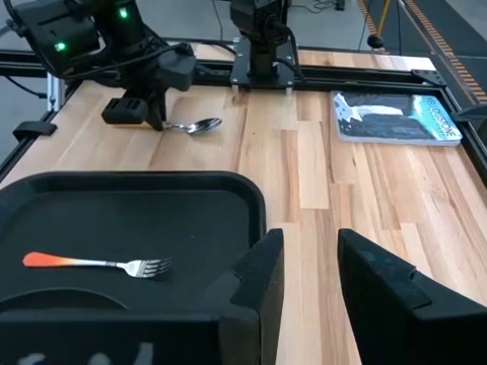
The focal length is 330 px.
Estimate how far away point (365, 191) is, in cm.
49.2
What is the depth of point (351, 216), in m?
0.456
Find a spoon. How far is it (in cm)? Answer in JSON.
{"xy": [206, 125], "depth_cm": 56.6}
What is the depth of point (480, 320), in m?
0.042
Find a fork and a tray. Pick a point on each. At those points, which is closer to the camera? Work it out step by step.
Fork: at (140, 268), depth: about 37.6 cm
Tray: at (101, 216), depth: about 42.6 cm
Depths: 37.6 < 42.6
Answer: fork
